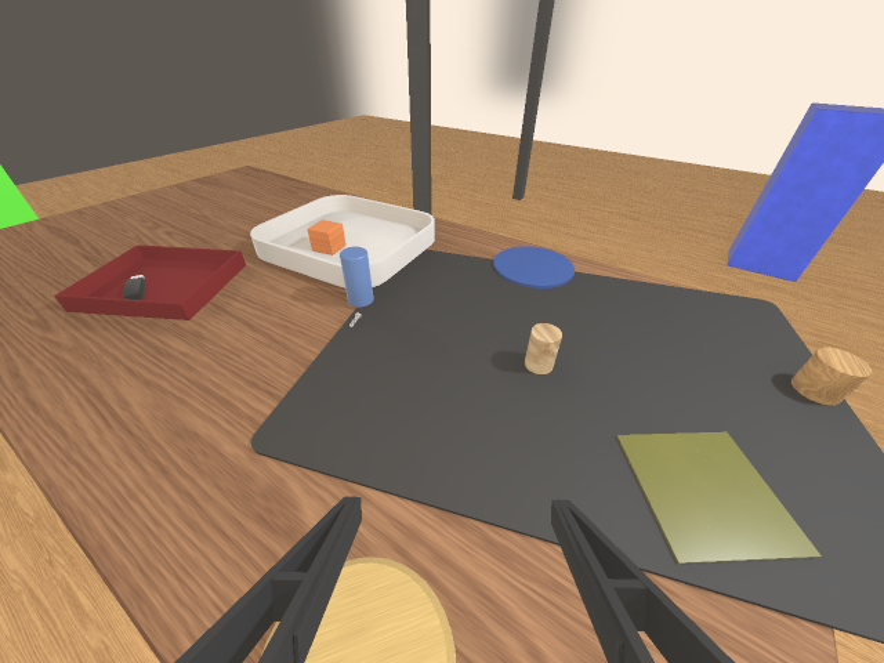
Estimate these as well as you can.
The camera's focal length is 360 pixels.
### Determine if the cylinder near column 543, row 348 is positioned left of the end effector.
No.

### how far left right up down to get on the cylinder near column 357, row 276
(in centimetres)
10.2 to the left, 6.9 up

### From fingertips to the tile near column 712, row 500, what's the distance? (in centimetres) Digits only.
23.7

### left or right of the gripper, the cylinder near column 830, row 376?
right

